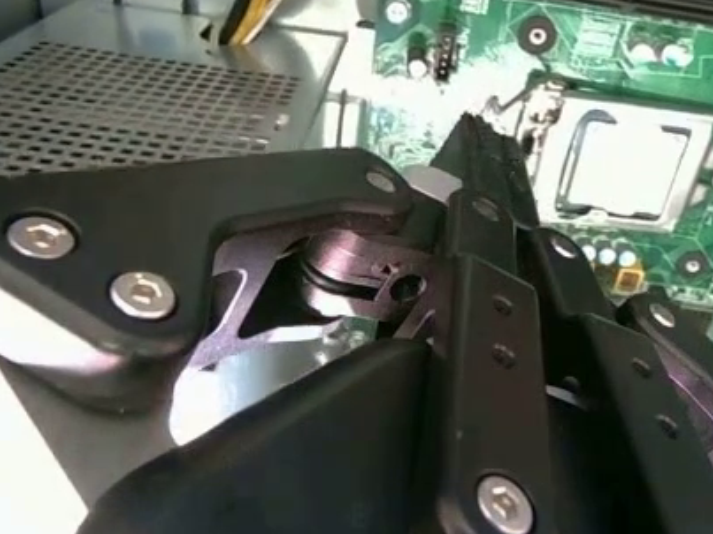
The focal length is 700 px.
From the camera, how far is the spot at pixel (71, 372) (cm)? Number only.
7.3
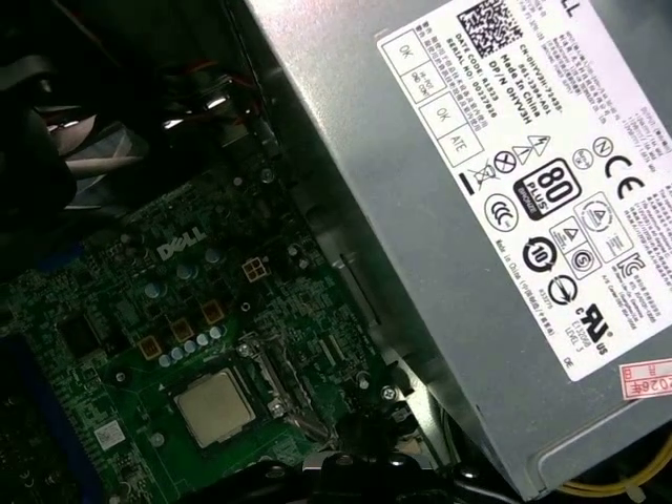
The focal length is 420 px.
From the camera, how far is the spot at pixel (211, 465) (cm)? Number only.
21.7
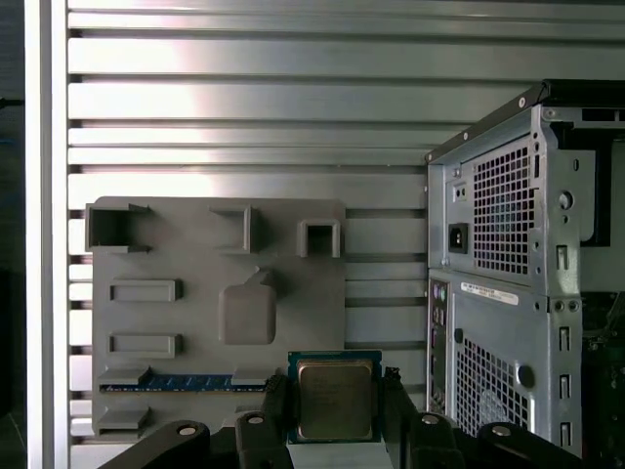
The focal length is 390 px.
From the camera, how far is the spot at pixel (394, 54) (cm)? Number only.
34.7
